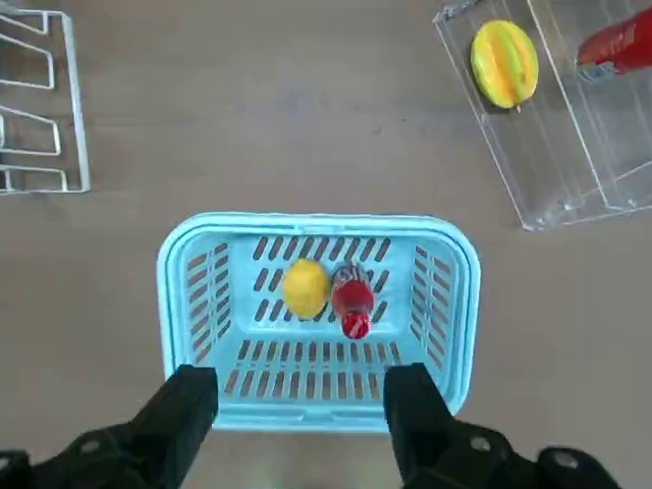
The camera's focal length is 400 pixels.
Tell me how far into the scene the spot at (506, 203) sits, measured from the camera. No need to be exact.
Roughly 0.55 metres.
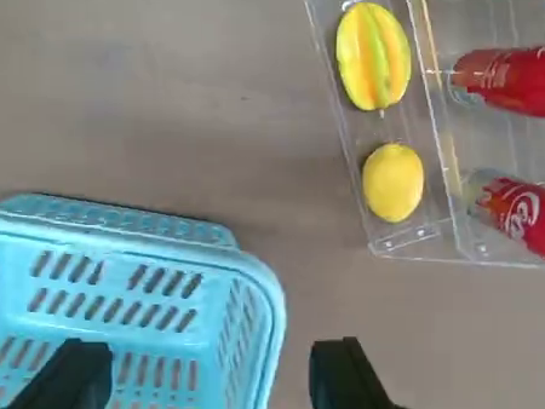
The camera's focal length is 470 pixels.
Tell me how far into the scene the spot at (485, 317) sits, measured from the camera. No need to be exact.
Roughly 0.61 metres.
